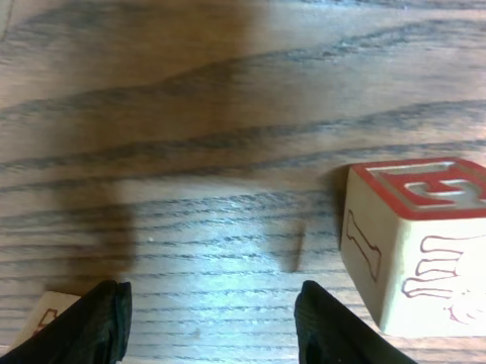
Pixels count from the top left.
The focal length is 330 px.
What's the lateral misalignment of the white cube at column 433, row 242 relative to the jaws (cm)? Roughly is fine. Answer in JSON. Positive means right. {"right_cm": 5}
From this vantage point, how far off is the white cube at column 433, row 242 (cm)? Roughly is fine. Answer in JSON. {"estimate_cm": 6}
